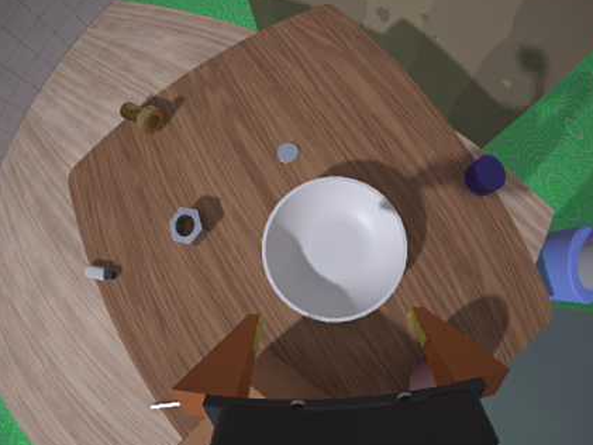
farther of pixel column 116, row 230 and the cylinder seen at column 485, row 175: Pixel column 116, row 230.
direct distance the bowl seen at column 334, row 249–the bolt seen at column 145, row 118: 23 cm.
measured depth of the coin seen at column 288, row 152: 26 cm.
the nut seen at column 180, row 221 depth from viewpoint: 26 cm.
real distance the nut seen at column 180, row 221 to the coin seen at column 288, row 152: 12 cm.
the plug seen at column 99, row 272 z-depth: 26 cm.
